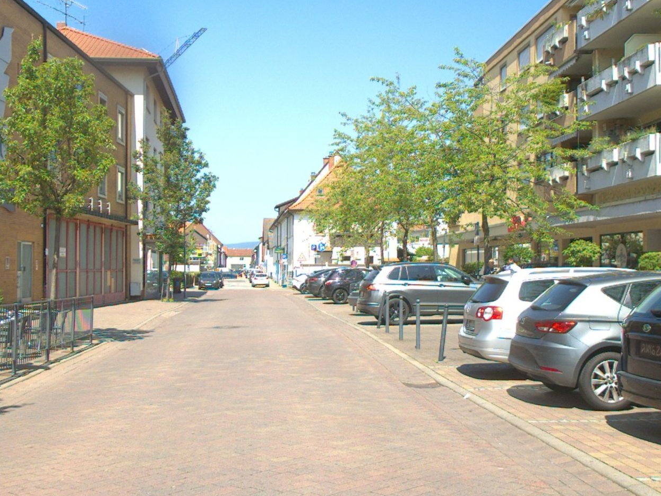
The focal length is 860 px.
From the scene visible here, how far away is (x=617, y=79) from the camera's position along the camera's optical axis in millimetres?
30496

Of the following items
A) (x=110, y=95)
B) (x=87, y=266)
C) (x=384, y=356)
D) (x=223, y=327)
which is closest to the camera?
(x=384, y=356)

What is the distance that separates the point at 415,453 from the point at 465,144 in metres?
25.4

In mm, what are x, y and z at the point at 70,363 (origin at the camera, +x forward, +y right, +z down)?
(15166, -4673, 1974)

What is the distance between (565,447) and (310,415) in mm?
2721

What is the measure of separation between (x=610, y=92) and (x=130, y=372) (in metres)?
23.3

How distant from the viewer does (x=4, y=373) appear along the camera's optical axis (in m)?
12.8

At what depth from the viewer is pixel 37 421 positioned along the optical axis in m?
8.87

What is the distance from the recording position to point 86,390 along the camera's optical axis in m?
11.4

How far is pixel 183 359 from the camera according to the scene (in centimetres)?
1520

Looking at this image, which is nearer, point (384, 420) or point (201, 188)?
point (384, 420)

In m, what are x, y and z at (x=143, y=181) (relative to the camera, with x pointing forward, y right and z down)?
(43.73, -9.61, -3.27)

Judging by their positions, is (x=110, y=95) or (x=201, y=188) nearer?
(x=110, y=95)

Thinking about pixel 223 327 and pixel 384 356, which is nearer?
pixel 384 356

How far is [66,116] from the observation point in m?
18.0

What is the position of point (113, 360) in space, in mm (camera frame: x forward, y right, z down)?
(15655, -4004, 1978)

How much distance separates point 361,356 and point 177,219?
88.7 ft

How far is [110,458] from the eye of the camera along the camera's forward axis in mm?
6909

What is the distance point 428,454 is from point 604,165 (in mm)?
25871

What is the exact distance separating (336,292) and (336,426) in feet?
104

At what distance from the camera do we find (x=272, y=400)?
1014 centimetres

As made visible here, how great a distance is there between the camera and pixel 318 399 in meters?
10.3

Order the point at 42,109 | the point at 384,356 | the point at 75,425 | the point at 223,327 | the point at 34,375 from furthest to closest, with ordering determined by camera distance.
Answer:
the point at 223,327 > the point at 42,109 > the point at 384,356 > the point at 34,375 > the point at 75,425
